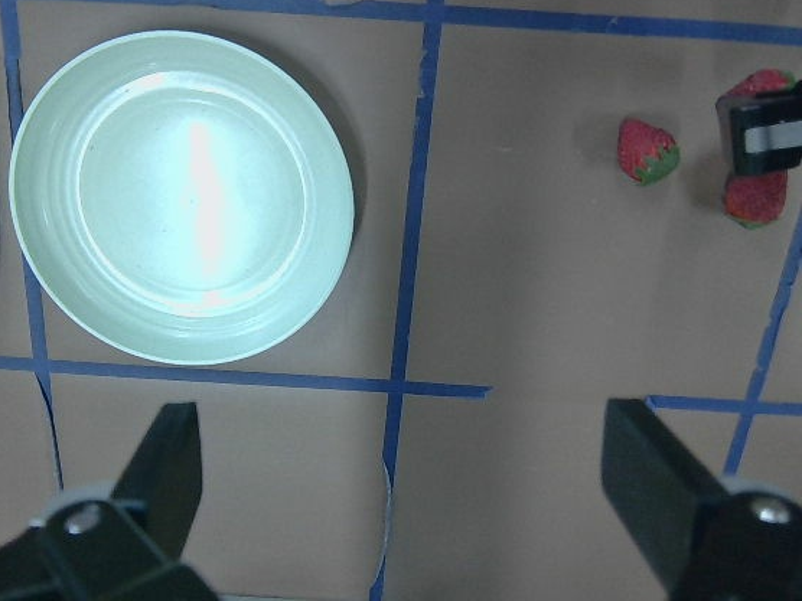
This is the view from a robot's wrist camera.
my fingertips and the plate at pixel (182, 190), less than 13 cm apart? Yes or no?
No
Distance from the end of the fingers to the strawberry at pixel (646, 147), please. Use centimeters.
Approximately 27.8 cm
